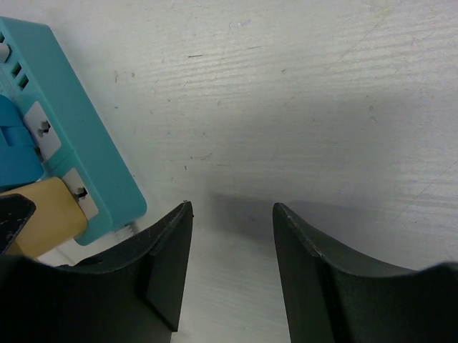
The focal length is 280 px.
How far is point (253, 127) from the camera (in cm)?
15.1
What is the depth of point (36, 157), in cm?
18.0
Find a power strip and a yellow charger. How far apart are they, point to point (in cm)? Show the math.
Power strip: pixel (39, 80), depth ~ 17.5 cm
Yellow charger: pixel (58, 221), depth ~ 16.7 cm
Gap in the image plane ~ 8.9 cm
Depth gap = 17.5 - 16.7 = 0.8 cm
Total distance = sqrt(gap in the image plane**2 + depth gap**2) = sqrt(8.9**2 + 0.8**2) = 8.9 cm
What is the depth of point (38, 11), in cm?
20.2
